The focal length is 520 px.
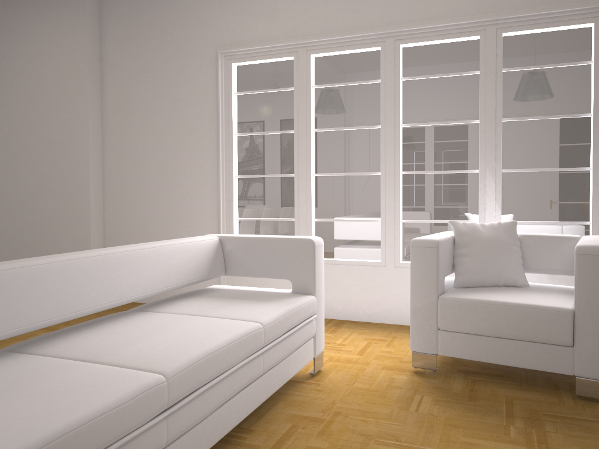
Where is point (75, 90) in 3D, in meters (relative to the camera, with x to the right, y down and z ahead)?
(-2.34, -1.28, 5.42)

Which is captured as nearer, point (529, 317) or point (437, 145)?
point (529, 317)

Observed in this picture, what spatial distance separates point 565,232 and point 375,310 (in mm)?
1631

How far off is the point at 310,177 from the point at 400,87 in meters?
1.10

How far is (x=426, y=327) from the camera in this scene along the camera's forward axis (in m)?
3.19

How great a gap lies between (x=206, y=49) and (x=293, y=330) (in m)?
3.28

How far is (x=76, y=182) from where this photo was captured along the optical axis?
17.9 ft

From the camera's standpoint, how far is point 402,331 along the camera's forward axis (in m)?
4.21

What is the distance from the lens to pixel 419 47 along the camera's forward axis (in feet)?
14.3

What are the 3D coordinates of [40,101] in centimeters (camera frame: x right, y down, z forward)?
(-279, -121, 559)

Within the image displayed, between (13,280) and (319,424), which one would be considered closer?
(13,280)

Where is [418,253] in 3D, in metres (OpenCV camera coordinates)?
(0.74, 0.25, 3.21)

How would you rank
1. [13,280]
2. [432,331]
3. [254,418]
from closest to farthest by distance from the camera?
[13,280] < [254,418] < [432,331]

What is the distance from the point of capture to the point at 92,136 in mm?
5417

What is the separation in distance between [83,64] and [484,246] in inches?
171

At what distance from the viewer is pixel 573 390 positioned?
115 inches

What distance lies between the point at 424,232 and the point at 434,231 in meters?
0.08

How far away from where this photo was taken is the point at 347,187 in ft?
15.1

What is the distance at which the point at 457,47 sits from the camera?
4.24m

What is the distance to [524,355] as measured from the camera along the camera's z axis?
9.55 feet

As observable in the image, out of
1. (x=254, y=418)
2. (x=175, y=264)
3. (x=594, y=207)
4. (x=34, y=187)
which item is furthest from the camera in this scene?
(x=34, y=187)

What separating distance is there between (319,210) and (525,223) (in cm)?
173

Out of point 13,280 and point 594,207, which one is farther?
point 594,207
